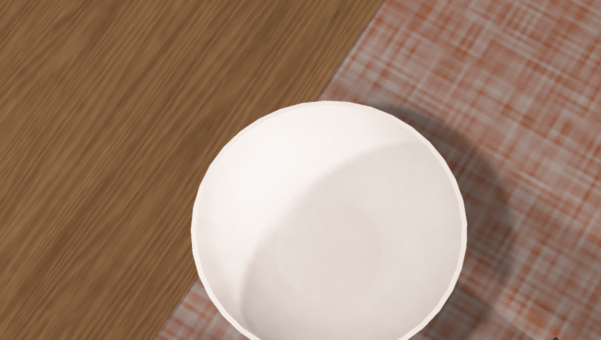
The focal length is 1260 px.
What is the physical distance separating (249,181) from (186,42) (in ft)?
2.843

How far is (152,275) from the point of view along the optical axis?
4.967ft

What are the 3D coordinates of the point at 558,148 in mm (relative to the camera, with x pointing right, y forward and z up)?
(165, 809, 14)

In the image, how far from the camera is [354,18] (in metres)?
1.632

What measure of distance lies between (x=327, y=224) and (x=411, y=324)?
0.094 metres

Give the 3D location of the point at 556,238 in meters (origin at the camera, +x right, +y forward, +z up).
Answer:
(0.160, 0.787, -0.043)

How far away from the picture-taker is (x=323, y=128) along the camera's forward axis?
783 millimetres

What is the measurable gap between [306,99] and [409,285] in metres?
0.845

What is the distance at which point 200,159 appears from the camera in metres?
1.566

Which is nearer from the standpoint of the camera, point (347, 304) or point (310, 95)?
point (347, 304)

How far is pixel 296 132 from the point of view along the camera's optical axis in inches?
30.80

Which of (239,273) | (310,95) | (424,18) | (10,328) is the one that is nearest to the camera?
(239,273)

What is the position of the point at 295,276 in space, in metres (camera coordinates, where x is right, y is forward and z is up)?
(-0.003, 0.778, -0.066)

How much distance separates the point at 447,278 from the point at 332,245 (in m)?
0.084

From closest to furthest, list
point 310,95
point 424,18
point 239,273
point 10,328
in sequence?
point 239,273, point 424,18, point 10,328, point 310,95

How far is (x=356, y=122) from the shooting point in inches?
30.59

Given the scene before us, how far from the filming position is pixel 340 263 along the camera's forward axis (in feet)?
2.561

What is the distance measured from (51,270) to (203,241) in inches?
31.94

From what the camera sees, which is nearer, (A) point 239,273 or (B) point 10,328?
(A) point 239,273

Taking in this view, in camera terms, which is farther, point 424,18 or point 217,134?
point 217,134

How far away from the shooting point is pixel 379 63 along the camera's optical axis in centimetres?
83.3

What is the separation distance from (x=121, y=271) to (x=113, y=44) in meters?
0.305

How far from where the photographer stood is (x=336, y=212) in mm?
792
